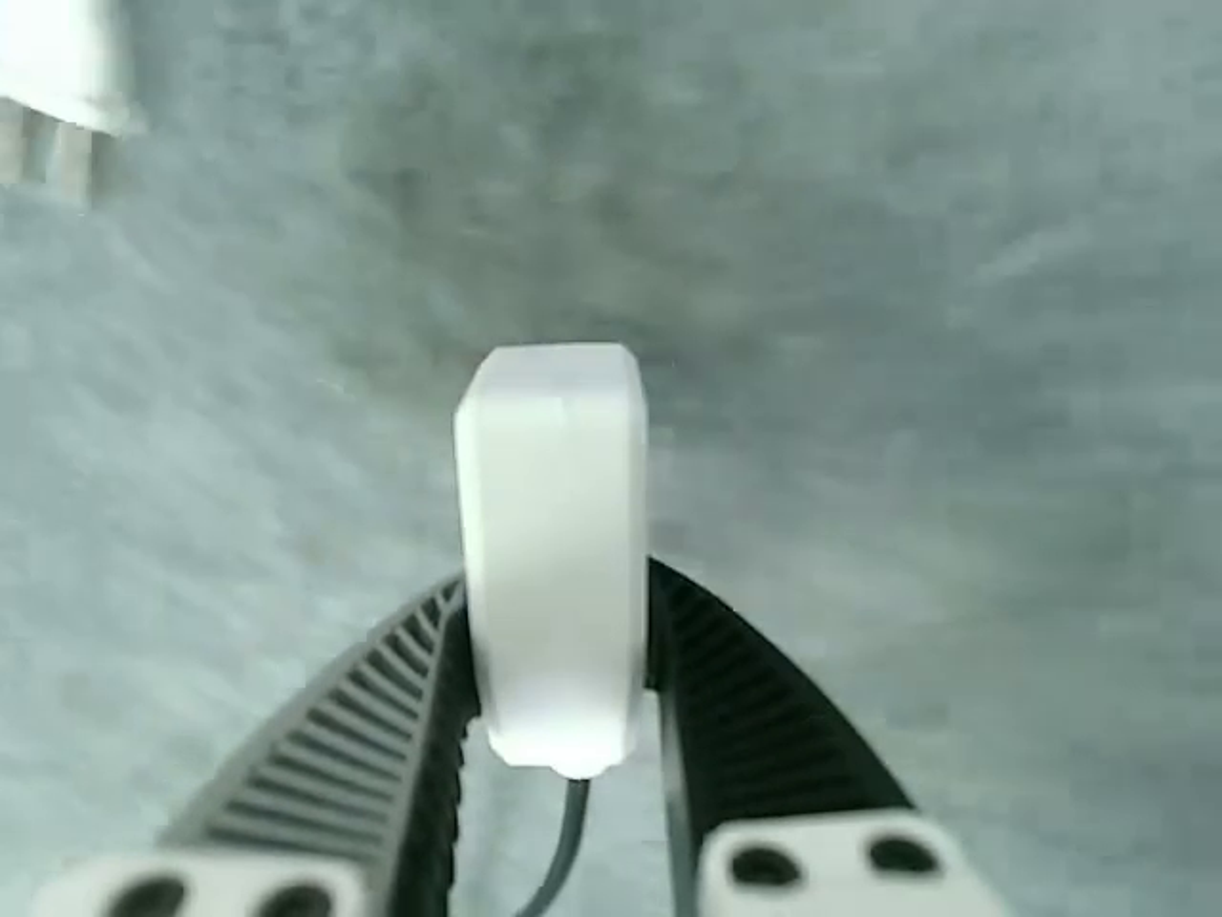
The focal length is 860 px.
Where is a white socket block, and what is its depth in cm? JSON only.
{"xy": [554, 419], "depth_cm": 10.3}
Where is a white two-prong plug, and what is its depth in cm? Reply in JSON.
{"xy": [65, 67], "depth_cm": 14.3}
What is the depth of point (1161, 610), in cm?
14.6
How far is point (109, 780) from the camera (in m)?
0.19
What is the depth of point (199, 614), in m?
0.17
